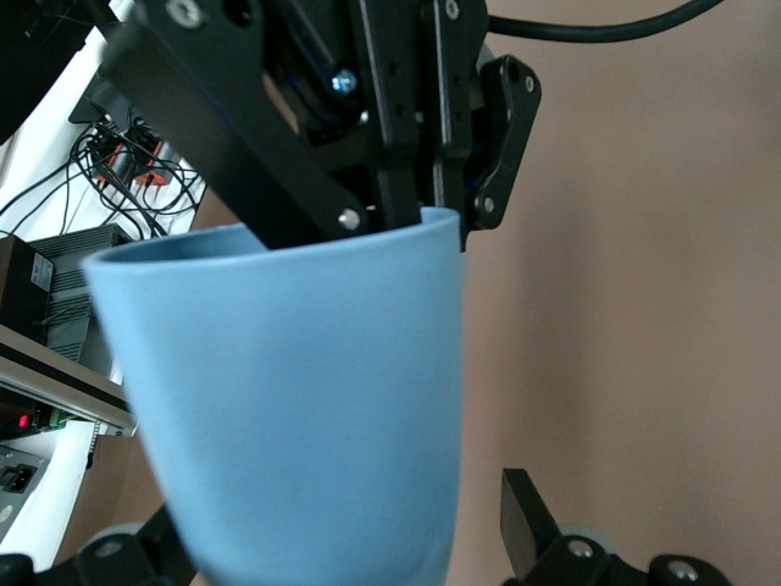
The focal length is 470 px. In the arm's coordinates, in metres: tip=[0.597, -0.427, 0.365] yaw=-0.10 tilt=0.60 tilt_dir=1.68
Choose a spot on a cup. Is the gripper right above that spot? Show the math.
Cup: at (293, 402)
Going straight down, the gripper lands at: (364, 477)
Gap right in the image ≈ 0.003 m
Gap up in the image ≈ 0.004 m
Image right, in the arm's axes = (cos(yaw), sin(yaw)) = (cos(-0.10), sin(-0.10)) = (0.995, -0.100)
Image up, in the arm's axes = (-sin(yaw), cos(yaw)) = (0.100, 0.995)
Move = gap right * image right + gap up * image up = 0.003 * (0.995, -0.100) + 0.004 * (0.100, 0.995) = (0.003, 0.004) m
Goal = tip + move = (0.597, -0.427) + (0.003, 0.004) = (0.600, -0.423) m
Distance to move = sqrt(0.003^2 + 0.004^2) = 0.005 m
Lined up (within 0.02 m)? 0.005 < 0.02, so yes
